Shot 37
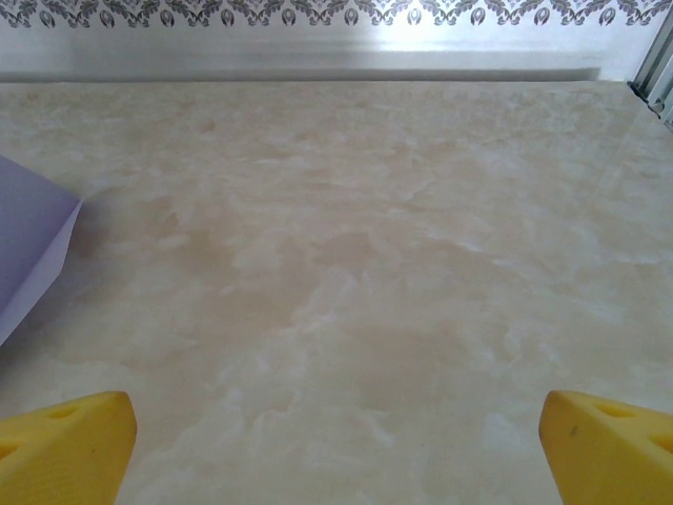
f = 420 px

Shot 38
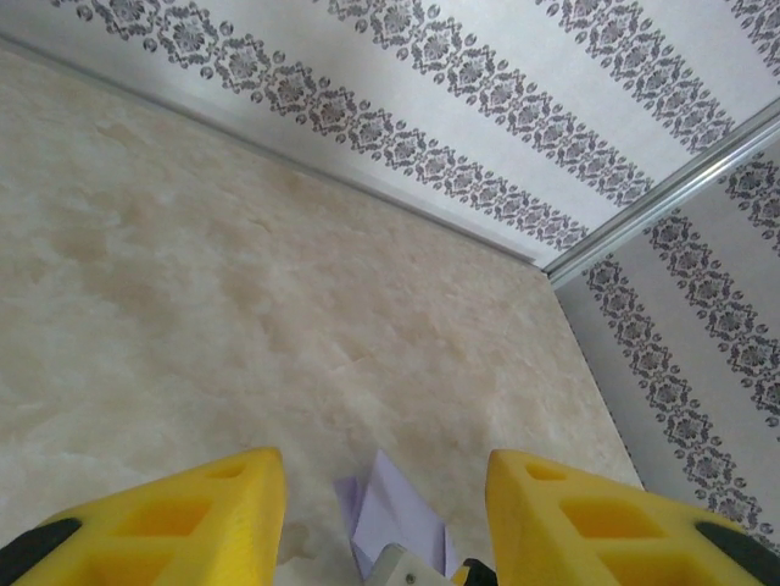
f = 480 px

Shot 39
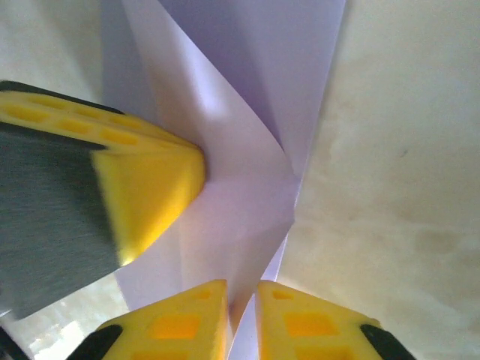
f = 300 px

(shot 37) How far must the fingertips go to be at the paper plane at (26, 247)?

0.229 m

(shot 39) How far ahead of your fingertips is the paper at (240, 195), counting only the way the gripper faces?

0.021 m

